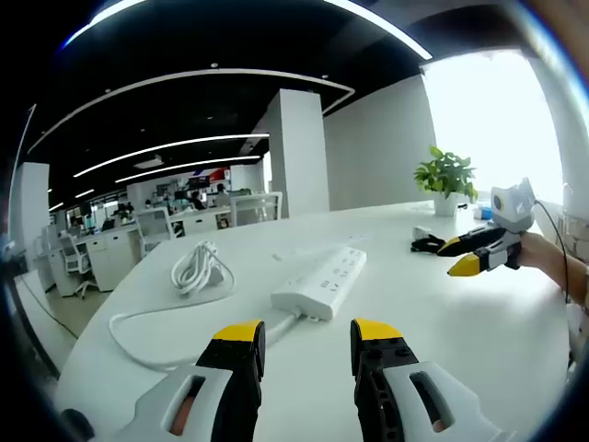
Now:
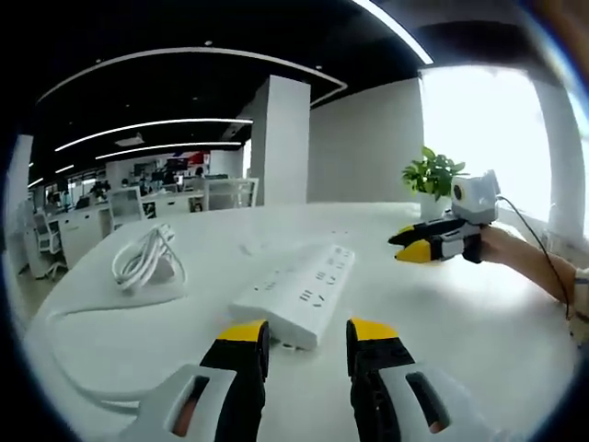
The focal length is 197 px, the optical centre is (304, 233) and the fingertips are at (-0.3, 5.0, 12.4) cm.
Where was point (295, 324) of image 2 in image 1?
[319, 302]
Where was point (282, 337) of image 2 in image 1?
[309, 312]
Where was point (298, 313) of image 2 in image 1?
[319, 295]
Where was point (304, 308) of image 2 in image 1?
[323, 292]
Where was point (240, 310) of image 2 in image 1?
[279, 297]
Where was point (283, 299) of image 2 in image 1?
[309, 287]
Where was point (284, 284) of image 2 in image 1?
[310, 278]
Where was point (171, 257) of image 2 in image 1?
[220, 266]
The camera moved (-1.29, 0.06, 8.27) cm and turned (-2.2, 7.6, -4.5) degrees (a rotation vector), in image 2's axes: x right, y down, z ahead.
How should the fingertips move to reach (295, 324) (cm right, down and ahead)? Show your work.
Match in image 1: (319, 302)
Lens distortion: too large to triangulate
Depth by eye ≈ 14.4 cm
Right of the camera ≈ -0.7 cm
Down from the camera ≈ 7.2 cm
Offset = (right, down, depth) - fingertips = (-0.7, 7.2, 14.4) - (-0.3, 5.0, 12.4) = (-0.4, 2.2, 2.0) cm
Would the fingertips close on that exact spot? no
